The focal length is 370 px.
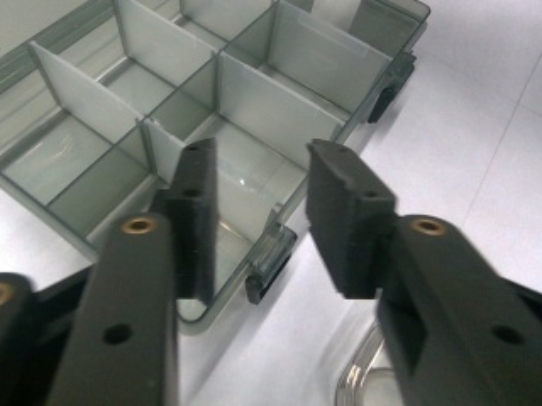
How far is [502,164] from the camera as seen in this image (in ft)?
0.70

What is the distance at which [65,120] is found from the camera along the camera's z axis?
17.6 cm

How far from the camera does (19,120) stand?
172mm

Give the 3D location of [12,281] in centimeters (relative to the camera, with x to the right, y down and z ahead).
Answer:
(-4.5, 1.4, 6.0)

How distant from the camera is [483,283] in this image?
66 mm

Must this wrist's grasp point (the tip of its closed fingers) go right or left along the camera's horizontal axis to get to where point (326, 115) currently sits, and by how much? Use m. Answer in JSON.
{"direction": "right", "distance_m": 0.027}

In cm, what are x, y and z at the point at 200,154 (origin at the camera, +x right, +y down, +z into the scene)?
(-2.0, -1.3, 10.1)

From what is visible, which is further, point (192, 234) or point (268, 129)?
point (268, 129)

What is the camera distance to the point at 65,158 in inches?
6.61

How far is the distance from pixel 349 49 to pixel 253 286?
0.12m

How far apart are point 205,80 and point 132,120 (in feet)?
0.13

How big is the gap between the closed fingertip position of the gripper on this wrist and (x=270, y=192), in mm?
72

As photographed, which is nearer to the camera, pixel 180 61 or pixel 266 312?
pixel 266 312

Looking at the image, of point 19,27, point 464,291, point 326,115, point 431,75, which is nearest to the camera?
point 464,291

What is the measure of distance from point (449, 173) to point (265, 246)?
13.0cm

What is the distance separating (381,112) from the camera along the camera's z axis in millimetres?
203

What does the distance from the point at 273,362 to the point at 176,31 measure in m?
0.15

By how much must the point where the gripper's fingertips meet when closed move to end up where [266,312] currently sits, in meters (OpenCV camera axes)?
(0.003, 0.050, 0.047)

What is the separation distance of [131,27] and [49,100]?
2.21 inches

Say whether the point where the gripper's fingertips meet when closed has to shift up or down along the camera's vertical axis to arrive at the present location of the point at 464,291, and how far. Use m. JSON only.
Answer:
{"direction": "down", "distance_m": 0.019}

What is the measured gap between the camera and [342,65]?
18.7 centimetres

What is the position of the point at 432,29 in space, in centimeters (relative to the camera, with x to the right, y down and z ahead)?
(10.9, -11.7, 25.8)

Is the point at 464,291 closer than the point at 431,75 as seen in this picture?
Yes

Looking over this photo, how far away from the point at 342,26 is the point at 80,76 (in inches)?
6.79

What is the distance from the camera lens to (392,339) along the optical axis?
0.261ft

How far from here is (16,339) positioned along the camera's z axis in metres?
0.05

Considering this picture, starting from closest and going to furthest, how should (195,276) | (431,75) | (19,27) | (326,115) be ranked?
(195,276) < (326,115) < (19,27) < (431,75)
